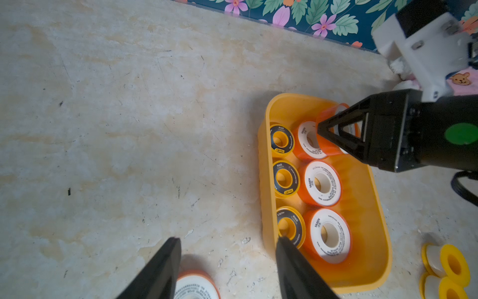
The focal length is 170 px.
Input: Lateral shift needed to align the end effector with the loose orange-rimmed roll at column 196, row 286? Answer in a sentence.
Output: That's 41 millimetres left.
Input: Going 30 millimetres along the direction the fingers point: short of the loose orange-rimmed roll at column 196, row 286 still? True or false?
Output: True.
